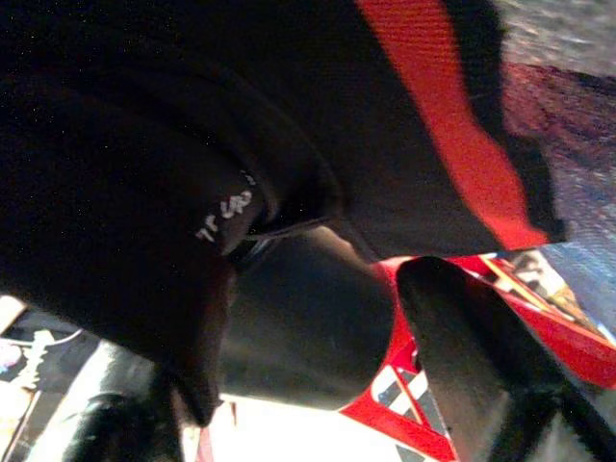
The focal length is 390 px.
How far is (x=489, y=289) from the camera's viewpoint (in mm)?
80

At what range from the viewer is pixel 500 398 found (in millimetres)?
61

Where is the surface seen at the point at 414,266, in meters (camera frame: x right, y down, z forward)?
(0.026, 0.010, 0.095)

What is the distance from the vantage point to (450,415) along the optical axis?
0.240 feet

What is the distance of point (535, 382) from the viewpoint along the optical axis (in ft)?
0.19

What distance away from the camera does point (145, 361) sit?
63 mm

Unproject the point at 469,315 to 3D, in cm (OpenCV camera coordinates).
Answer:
(3.0, 1.7, 7.2)

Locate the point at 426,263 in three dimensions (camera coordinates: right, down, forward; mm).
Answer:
(28, 9, 93)

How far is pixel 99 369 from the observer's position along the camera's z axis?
6.3 cm

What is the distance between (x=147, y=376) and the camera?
0.06 meters

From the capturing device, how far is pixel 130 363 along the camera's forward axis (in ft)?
0.21

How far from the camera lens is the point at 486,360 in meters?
0.06
